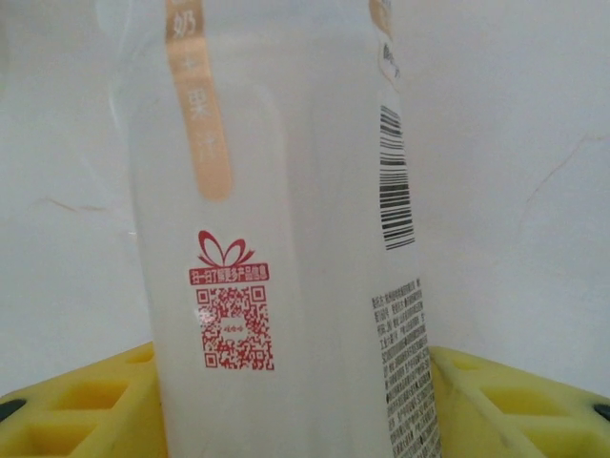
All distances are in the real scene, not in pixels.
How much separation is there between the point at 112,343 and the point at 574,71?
0.361m

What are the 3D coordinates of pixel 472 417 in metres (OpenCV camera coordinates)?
(0.029, 0.032, 0.063)

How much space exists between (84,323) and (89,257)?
0.052 metres

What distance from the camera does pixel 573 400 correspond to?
64 millimetres

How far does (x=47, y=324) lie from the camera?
0.971 ft

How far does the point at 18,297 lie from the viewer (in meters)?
0.308

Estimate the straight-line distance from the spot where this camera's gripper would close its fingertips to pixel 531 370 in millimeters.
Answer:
176

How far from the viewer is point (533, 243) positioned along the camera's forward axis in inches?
8.55

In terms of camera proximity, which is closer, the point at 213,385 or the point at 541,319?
the point at 213,385

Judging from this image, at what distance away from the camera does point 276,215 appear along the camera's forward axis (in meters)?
0.057

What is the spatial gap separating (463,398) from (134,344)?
0.262 m

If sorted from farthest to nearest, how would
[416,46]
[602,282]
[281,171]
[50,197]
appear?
[50,197] > [416,46] > [602,282] > [281,171]

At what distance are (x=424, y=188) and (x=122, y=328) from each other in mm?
238

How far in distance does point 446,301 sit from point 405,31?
184mm

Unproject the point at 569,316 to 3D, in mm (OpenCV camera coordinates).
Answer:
(149, 49, 207)

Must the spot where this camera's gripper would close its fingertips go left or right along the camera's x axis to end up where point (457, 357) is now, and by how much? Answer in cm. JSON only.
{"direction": "right", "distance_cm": 3.3}

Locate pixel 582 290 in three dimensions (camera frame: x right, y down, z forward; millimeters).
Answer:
(156, 34, 207)

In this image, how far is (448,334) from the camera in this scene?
22.1cm

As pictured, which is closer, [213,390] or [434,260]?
[213,390]

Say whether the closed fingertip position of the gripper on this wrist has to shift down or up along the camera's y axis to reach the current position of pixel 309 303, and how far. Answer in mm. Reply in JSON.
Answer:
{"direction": "up", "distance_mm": 22}

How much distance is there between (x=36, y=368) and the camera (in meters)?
0.292

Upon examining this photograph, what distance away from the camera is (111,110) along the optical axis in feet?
1.028

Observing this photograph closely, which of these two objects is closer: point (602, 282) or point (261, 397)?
point (261, 397)

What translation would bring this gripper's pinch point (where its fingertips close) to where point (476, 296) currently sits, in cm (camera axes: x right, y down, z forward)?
(10.1, 0.6, 12.7)

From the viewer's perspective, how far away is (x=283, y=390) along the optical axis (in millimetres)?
57

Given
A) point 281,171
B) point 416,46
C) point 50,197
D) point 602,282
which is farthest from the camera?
point 50,197

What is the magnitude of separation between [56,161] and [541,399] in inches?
14.62
